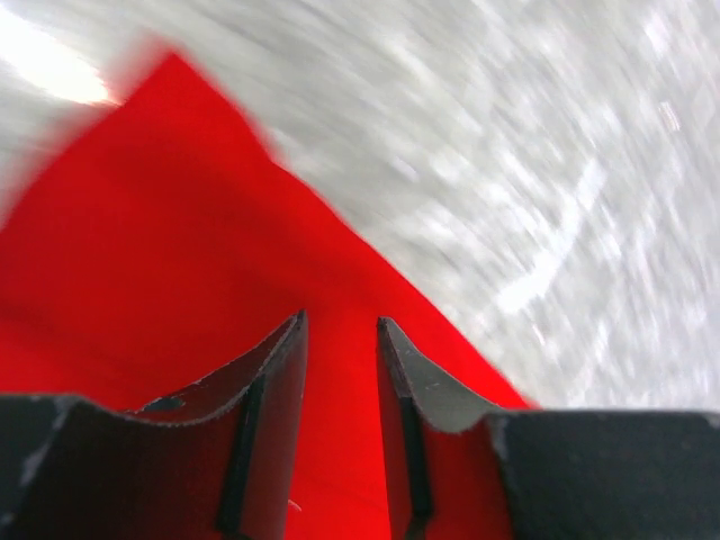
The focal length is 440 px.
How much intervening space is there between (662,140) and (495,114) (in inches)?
7.48

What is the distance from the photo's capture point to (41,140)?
148 mm

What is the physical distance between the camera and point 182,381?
0.544ft

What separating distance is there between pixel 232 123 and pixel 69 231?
0.073 metres

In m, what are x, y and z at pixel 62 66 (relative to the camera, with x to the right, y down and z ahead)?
(-0.099, -0.069, 0.146)

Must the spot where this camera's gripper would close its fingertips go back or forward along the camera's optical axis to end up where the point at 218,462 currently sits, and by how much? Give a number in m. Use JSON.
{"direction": "back", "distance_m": 0.093}

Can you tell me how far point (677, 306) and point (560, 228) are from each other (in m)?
0.232

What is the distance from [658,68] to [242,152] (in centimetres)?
31.8

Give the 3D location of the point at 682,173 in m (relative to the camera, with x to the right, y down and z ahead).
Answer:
(0.280, -0.086, 0.377)

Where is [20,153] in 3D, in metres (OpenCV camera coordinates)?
(-0.114, -0.040, 0.146)

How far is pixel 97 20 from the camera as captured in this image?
14.8cm

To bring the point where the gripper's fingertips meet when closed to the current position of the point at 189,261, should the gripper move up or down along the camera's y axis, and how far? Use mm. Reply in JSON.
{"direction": "up", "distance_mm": 22}

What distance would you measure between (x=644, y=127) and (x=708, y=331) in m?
0.305

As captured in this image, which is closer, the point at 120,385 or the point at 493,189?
the point at 120,385

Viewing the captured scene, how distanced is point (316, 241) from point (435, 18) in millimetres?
125

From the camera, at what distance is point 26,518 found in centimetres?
3.0

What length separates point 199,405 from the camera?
0.073 metres

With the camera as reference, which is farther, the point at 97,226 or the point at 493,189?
the point at 493,189

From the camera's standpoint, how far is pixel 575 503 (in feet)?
0.096

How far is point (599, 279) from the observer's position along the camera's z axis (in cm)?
35.0

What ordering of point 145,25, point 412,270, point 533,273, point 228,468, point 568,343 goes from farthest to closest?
point 568,343, point 533,273, point 412,270, point 145,25, point 228,468

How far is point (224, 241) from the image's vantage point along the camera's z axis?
0.590 feet

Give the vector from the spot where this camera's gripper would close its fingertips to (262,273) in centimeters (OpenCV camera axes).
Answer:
(-3.2, -1.7, 2.5)

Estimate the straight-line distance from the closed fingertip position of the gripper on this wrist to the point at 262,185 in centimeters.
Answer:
7.5

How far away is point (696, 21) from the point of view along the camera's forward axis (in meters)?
0.329

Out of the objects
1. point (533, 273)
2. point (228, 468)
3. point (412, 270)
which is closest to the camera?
point (228, 468)

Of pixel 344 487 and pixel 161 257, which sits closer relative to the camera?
pixel 161 257
